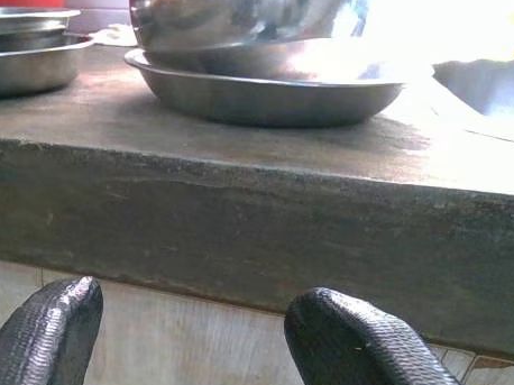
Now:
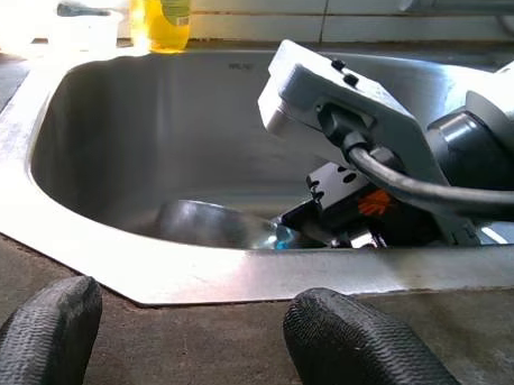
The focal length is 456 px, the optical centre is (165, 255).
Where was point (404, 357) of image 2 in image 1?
on the gripper
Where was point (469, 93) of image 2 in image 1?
out of view
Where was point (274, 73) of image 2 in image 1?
out of view
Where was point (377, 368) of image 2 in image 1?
on the gripper
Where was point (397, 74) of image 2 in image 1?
out of view
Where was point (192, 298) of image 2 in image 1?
out of view
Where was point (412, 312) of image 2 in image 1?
out of view
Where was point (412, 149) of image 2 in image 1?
out of view
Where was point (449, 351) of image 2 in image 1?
out of view
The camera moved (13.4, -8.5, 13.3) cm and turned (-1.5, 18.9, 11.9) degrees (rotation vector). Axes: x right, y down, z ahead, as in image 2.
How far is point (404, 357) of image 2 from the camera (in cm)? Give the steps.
In image 1: it moves with the camera, so can't triangulate
Estimated depth ≈ 6.9 cm
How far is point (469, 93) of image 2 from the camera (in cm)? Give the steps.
In image 1: out of view, so can't triangulate
Estimated depth ≈ 19.0 cm
